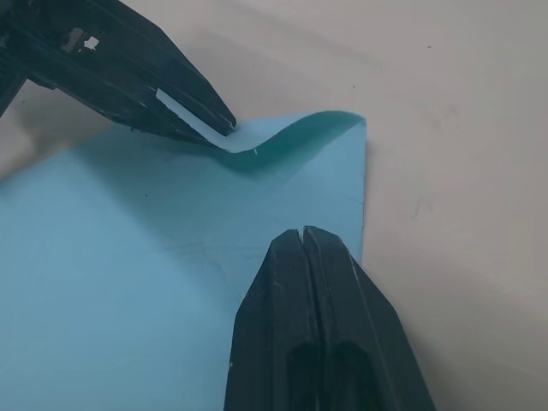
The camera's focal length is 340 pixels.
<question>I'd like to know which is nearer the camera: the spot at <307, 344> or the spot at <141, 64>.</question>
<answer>The spot at <307, 344>.</answer>
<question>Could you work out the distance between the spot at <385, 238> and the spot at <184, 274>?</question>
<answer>63 mm.</answer>
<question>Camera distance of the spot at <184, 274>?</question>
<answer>104 mm.</answer>
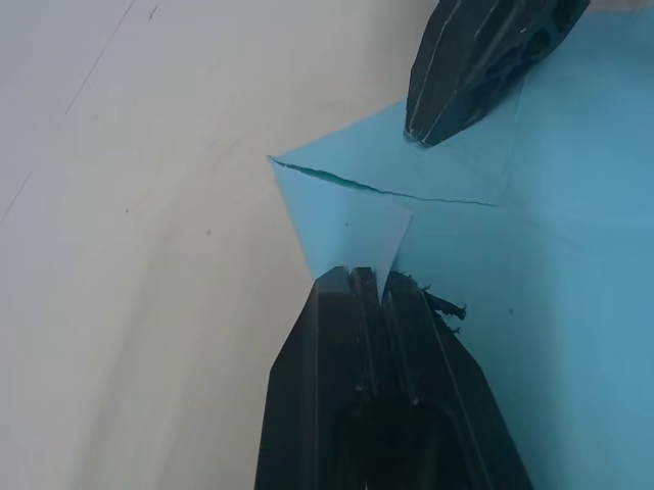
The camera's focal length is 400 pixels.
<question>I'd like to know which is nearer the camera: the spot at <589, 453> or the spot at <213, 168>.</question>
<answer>The spot at <589, 453>.</answer>
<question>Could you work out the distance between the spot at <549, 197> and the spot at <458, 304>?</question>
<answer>34 mm.</answer>
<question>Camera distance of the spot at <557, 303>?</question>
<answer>86 mm.</answer>
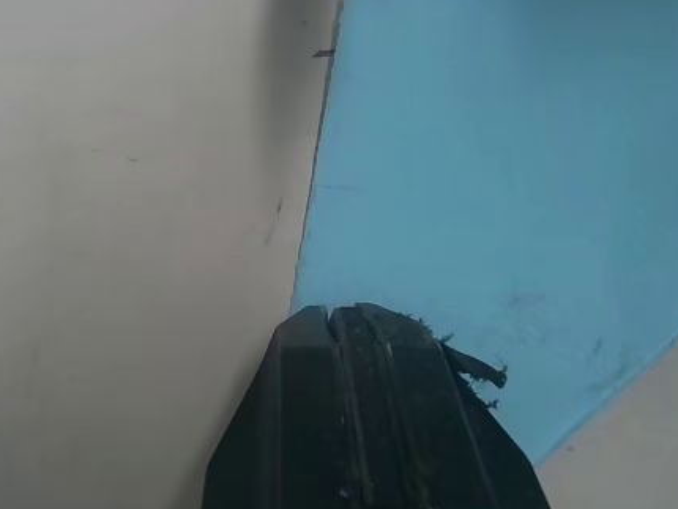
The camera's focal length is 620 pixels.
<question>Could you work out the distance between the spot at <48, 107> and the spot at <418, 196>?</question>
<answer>74 mm.</answer>
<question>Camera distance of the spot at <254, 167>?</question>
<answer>119 mm.</answer>
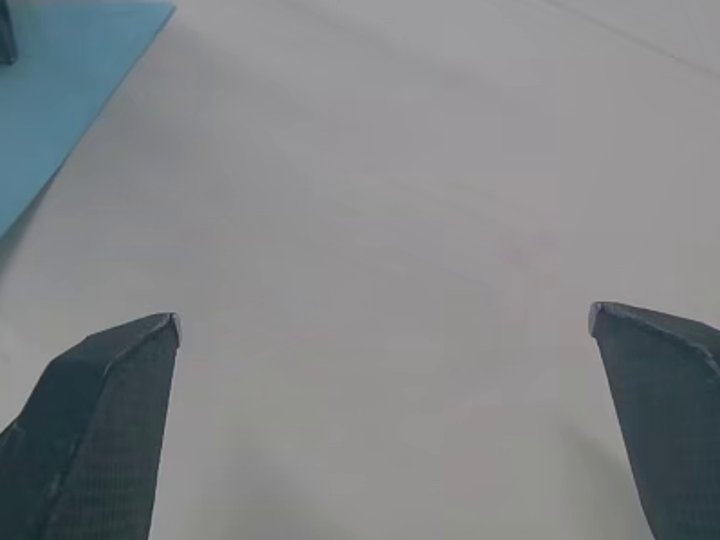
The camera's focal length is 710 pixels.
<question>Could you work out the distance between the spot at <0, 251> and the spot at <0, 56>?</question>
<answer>58 mm.</answer>
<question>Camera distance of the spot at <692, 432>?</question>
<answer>78 mm.</answer>
